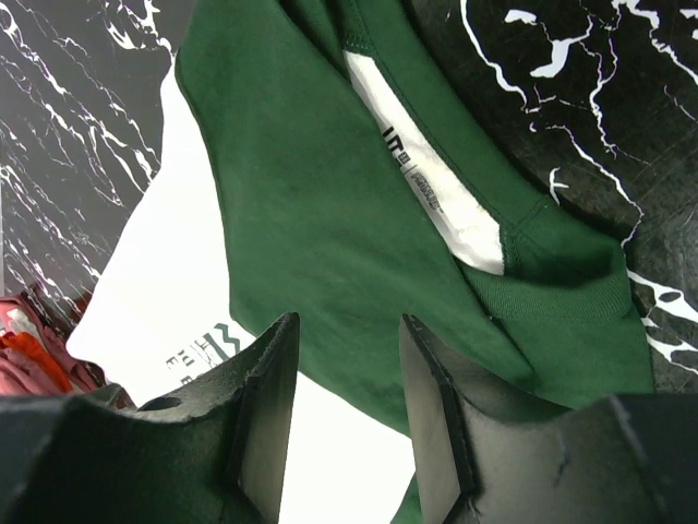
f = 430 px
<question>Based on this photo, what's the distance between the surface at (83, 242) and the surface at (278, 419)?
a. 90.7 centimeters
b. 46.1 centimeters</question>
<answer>b. 46.1 centimeters</answer>
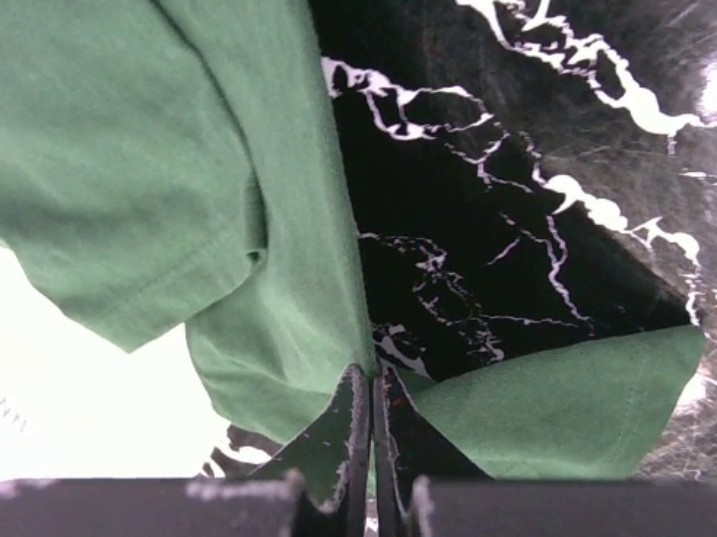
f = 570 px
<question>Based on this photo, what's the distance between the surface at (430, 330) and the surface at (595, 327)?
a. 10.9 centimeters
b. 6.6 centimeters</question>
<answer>b. 6.6 centimeters</answer>
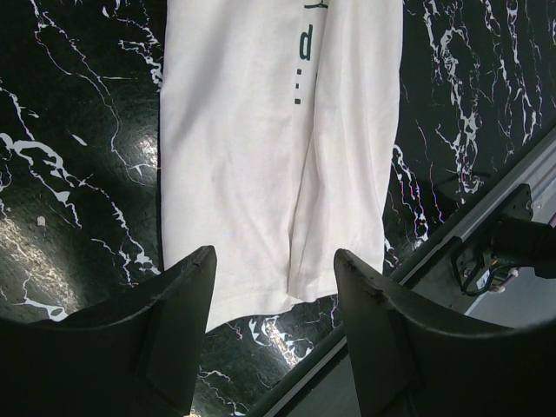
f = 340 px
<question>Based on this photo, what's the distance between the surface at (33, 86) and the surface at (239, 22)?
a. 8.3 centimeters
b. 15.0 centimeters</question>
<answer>b. 15.0 centimeters</answer>
